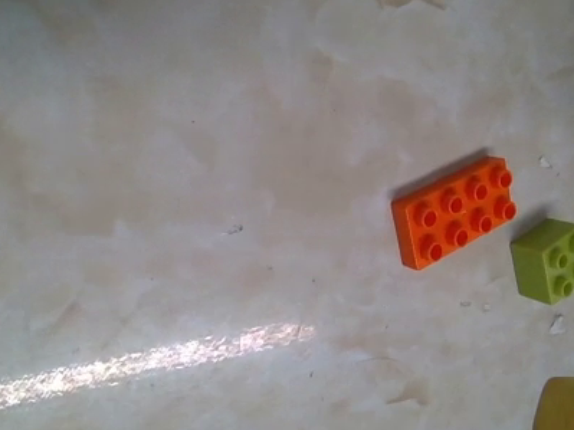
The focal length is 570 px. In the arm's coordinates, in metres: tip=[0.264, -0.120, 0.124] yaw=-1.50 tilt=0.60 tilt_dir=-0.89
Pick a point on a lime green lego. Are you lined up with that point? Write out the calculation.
Lime green lego: at (550, 253)
Where the gripper would land if it went straight down: (92, 259)
Gap right in the image ≈ 0.218 m
Gap up in the image ≈ -0.018 m
Image right, in the arm's axes = (cos(yaw), sin(yaw)) = (cos(-1.50), sin(-1.50)) = (0.071, -0.997)
Image up, in the arm's axes = (-sin(yaw), cos(yaw)) = (0.997, 0.071)
Move = gap right × image right + gap up × image up = 0.218 × (0.071, -0.997) + (-0.018) × (0.997, 0.071) = (-0.002, -0.219) m
Goal = tip + move = (0.264, -0.120) + (-0.002, -0.219) = (0.262, -0.339) m
Length of the move = √((-0.002)² + (-0.219)²) = 0.219 m
Lined up (within 0.02 m)? 0.219 ≥ 0.02, so no
